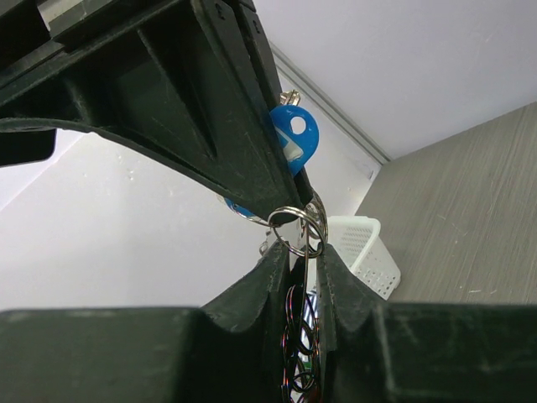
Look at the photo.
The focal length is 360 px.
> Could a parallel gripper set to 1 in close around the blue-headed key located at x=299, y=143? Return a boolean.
true
